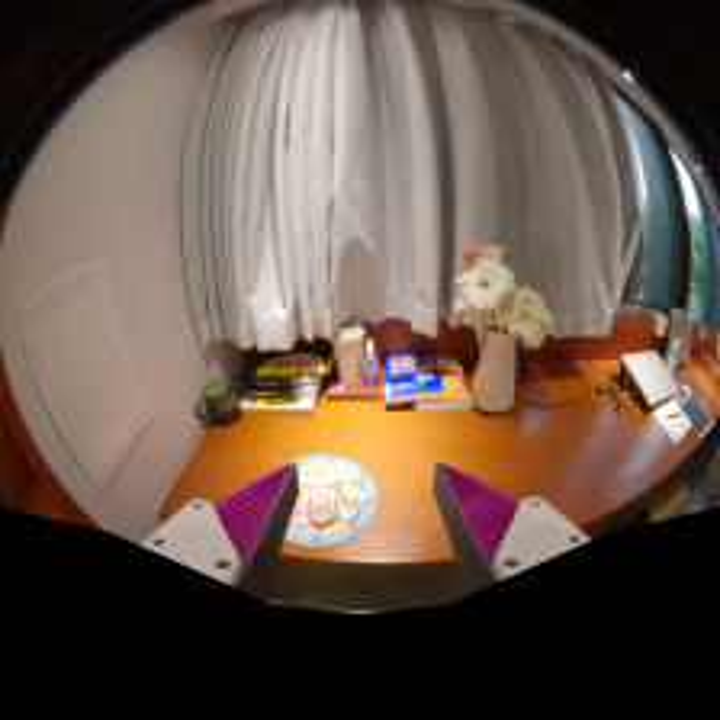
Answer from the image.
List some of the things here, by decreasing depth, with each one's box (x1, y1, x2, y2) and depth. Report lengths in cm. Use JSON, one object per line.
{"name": "blue book", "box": [386, 350, 444, 405], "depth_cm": 73.8}
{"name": "clear plastic bottle", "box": [363, 338, 379, 389], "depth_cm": 72.1}
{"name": "yellow book", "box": [415, 354, 472, 411], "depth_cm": 70.9}
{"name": "beige container", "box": [334, 325, 366, 382], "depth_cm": 70.2}
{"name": "black cable", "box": [521, 363, 591, 408], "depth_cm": 66.2}
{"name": "dark green mug", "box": [196, 379, 241, 424], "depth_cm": 64.7}
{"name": "white flower vase", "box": [472, 331, 518, 411], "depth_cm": 62.2}
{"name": "white flower", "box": [463, 309, 498, 331], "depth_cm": 54.8}
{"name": "pink flower", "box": [463, 244, 505, 267], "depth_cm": 52.4}
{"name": "white flower", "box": [479, 244, 505, 260], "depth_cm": 51.5}
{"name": "white flower", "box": [456, 257, 514, 312], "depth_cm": 50.2}
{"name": "white flower", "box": [498, 286, 553, 347], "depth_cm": 50.1}
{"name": "round blue placemat", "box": [286, 453, 376, 546], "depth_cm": 45.5}

